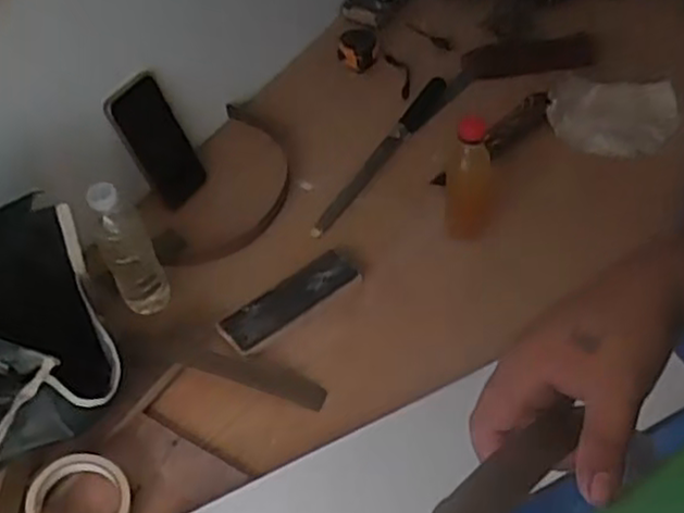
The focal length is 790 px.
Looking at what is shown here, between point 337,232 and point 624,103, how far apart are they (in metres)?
0.445

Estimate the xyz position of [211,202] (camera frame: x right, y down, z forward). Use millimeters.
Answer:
(-174, -70, 1096)

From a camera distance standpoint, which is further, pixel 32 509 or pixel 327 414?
pixel 327 414

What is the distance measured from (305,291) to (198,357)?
0.483 ft

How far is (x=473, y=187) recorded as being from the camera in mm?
1052

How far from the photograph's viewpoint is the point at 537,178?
1070 mm

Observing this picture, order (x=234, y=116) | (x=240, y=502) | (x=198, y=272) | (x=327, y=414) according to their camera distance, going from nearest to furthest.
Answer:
(x=240, y=502)
(x=327, y=414)
(x=198, y=272)
(x=234, y=116)

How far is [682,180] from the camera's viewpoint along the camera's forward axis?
1154 millimetres

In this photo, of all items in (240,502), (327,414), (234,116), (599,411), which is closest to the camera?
(599,411)

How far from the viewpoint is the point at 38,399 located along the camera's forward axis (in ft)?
2.736

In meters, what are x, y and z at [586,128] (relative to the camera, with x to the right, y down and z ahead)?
(0.339, -0.174, 1.096)

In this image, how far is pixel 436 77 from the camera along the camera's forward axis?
1.158 m

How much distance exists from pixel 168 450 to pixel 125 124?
0.411 meters

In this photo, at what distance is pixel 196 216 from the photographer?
107.5 cm

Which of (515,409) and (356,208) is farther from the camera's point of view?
(356,208)

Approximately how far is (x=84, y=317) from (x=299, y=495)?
0.303 m

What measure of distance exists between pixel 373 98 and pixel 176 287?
0.445 meters

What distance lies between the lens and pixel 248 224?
43.01 inches

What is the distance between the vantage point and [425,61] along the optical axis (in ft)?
3.856

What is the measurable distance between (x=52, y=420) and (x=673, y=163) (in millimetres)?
882

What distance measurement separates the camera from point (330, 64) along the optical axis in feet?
3.958

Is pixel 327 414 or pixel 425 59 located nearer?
pixel 327 414

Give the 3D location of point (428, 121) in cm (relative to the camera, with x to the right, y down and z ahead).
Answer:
(12.6, -18.9, 114.2)
